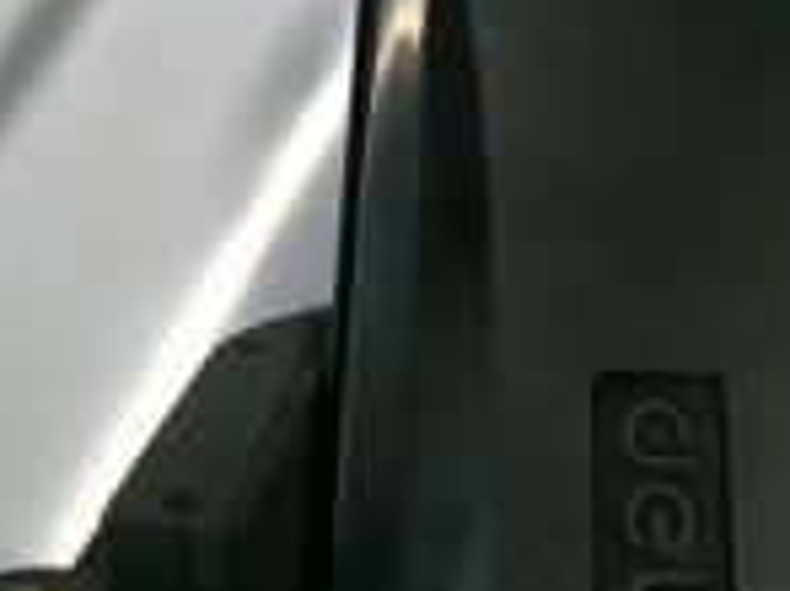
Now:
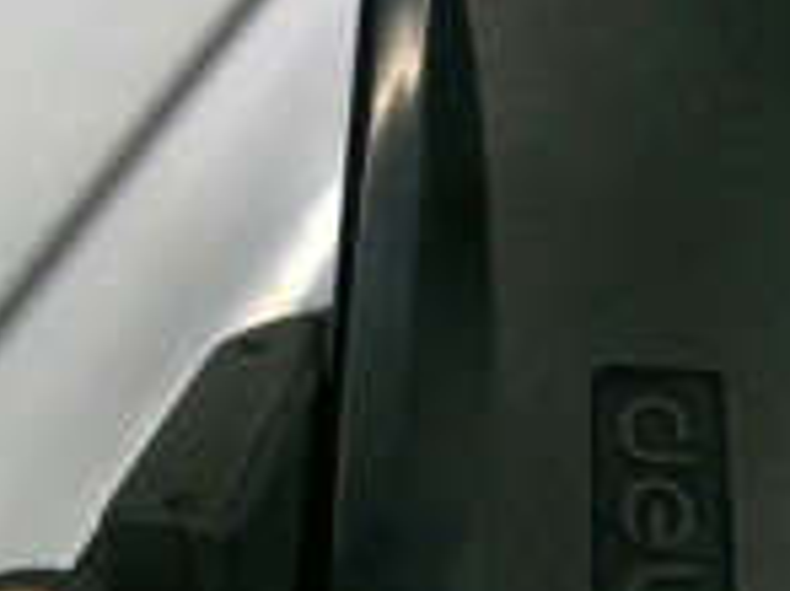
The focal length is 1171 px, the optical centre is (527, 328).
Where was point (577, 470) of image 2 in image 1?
moved
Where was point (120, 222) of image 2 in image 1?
out of view
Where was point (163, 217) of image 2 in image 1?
out of view
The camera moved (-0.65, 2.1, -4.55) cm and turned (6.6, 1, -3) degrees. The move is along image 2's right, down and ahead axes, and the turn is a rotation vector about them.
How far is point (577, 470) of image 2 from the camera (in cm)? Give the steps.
In image 1: it moved, so can't triangulate
Depth by eye: about 7.7 cm
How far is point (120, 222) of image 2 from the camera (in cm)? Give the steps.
In image 1: out of view, so can't triangulate
Depth by eye: about 16.5 cm
